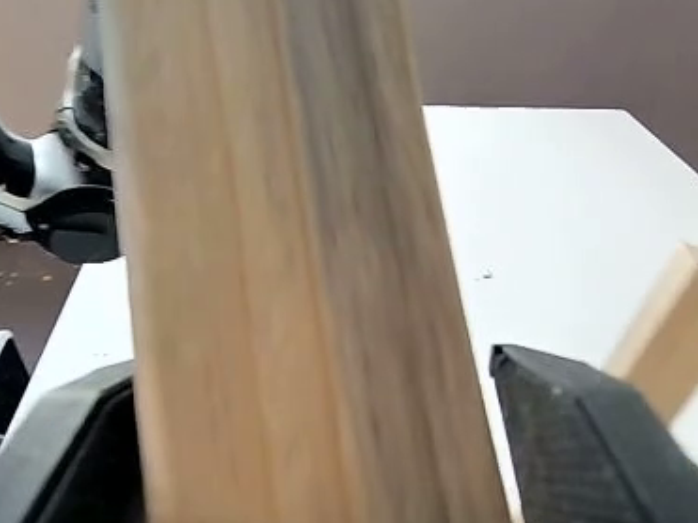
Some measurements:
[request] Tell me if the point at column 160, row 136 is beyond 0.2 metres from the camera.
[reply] No
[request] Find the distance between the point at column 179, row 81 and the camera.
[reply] Approx. 0.08 metres
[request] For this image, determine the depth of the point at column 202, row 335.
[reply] Approx. 0.07 metres
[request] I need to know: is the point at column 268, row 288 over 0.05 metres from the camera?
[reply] Yes
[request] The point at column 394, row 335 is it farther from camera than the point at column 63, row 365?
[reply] No
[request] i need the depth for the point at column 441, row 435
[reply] Approx. 0.07 metres
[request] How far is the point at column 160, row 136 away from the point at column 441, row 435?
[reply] Approx. 0.05 metres
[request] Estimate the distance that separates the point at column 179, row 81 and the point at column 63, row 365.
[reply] Approx. 0.44 metres
